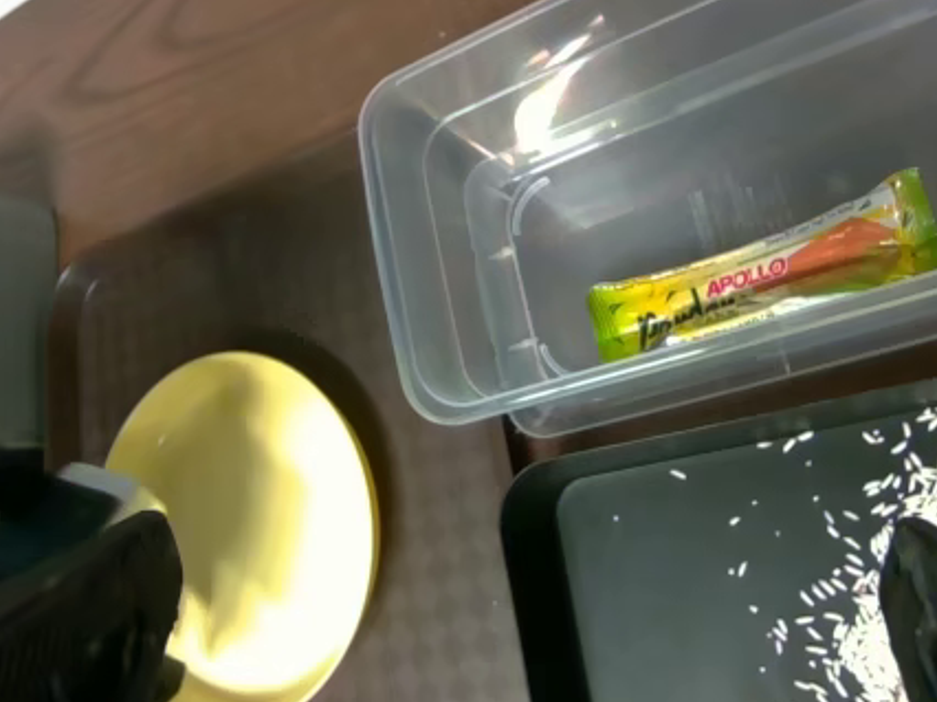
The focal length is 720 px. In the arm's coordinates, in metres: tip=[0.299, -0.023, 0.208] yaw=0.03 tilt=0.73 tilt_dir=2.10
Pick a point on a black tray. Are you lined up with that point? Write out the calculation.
Black tray: at (647, 641)
Spot straight below the gripper: (730, 498)
Gap right in the image ≈ -0.036 m
Gap up in the image ≈ -0.059 m
Image right, in the arm's axes = (cos(yaw), sin(yaw)) = (cos(0.03), sin(0.03)) = (1.000, 0.030)
Image up, in the arm's axes = (-sin(yaw), cos(yaw)) = (-0.030, 1.000)
Move = gap right × image right + gap up × image up = -0.036 × (1.000, 0.030) + (-0.059) × (-0.030, 1.000) = (-0.034, -0.060) m
New position = tip + move = (0.299, -0.023) + (-0.034, -0.060) = (0.265, -0.083) m
Distance to move = √((-0.034)² + (-0.060)²) = 0.069 m
Lined up (within 0.02 m)? 0.069 ≥ 0.02, so no
